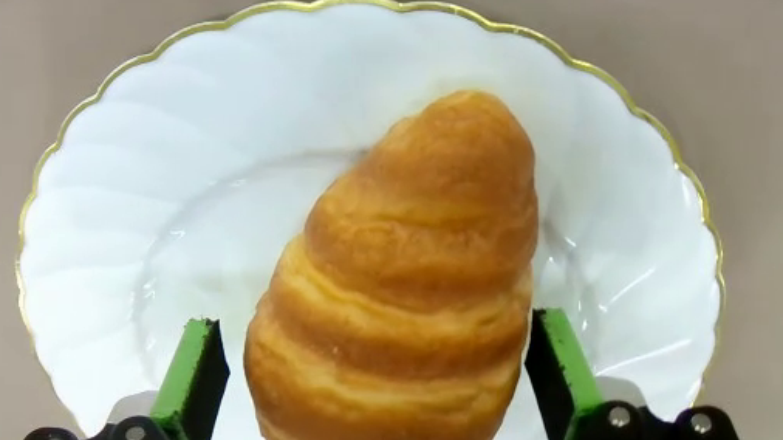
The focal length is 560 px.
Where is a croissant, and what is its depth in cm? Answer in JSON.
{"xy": [387, 335], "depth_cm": 11.1}
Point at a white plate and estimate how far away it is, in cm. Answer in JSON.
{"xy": [178, 180], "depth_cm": 13.9}
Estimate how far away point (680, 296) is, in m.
0.135
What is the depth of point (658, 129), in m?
0.117
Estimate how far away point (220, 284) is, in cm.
15.4
